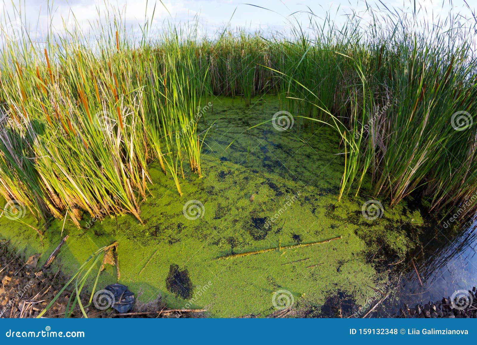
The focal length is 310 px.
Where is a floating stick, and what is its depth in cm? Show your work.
Position in the image: (275, 248)
Edge pixels: (217, 257), (340, 238)
Apparent size = sqrt((340 - 217)**2 + (257 - 238)**2) = 124 px
Actual size ~ 78.4 cm
Depth = focal length * actual size / apparent size = 310 * 78.4 / 124 = 196.0 cm
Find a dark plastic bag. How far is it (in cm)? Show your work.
Position in the image: (121, 297)
Edge pixels: (113, 284), (128, 310)
Apparent size = sqrt((128 - 113)**2 + (310 - 284)**2) = 30 px
Actual size ~ 17.3 cm
Depth = focal length * actual size / apparent size = 310 * 17.3 / 30 = 178.8 cm
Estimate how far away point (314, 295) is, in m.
1.720
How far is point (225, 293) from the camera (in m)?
1.743
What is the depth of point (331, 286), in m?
1.759
